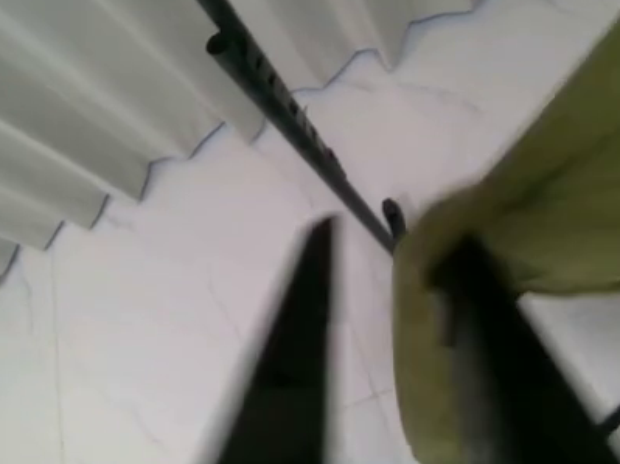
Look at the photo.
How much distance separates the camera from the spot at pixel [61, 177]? 1.35 metres
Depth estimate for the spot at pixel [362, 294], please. 1.09 metres
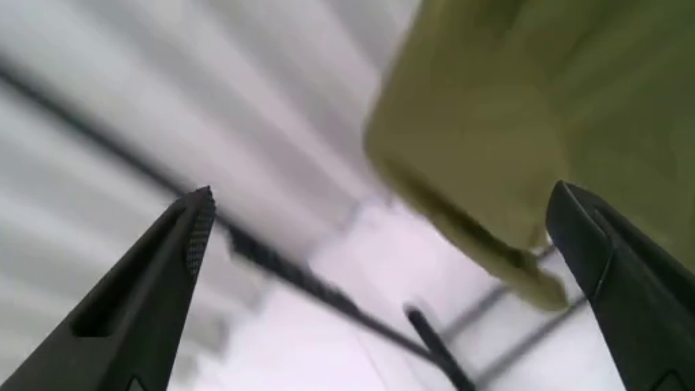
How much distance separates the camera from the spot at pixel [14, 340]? 1.15 metres
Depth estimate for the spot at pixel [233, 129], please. 1.13 metres
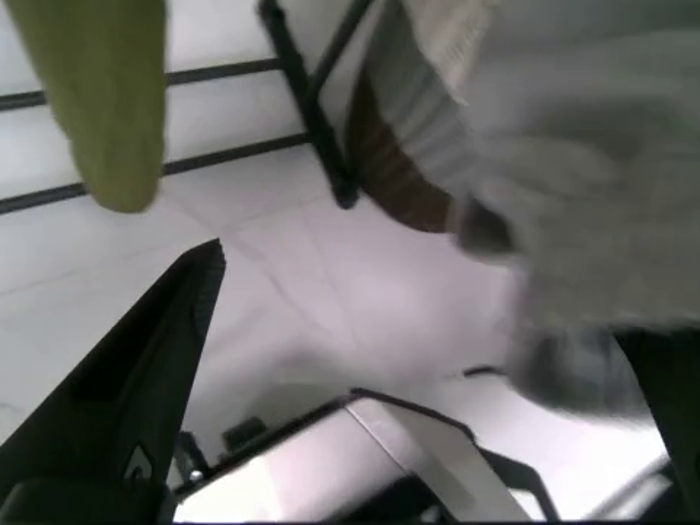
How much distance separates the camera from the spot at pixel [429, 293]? 0.86 metres
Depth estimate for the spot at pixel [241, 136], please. 0.79 metres
